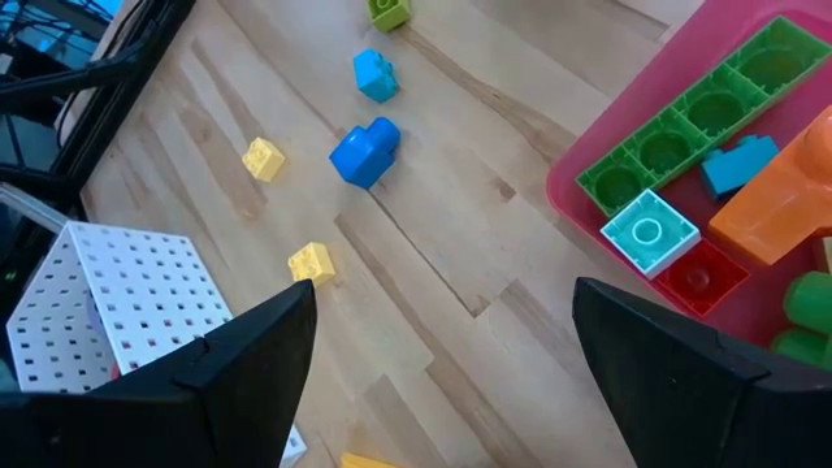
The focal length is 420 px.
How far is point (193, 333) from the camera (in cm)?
38.2
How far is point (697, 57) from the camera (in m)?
0.263
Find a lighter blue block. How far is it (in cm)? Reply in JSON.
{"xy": [376, 76], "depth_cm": 34.8}
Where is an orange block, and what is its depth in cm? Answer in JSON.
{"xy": [780, 195], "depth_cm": 18.1}
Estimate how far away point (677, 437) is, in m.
0.071
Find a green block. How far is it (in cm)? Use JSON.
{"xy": [689, 111], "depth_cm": 23.5}
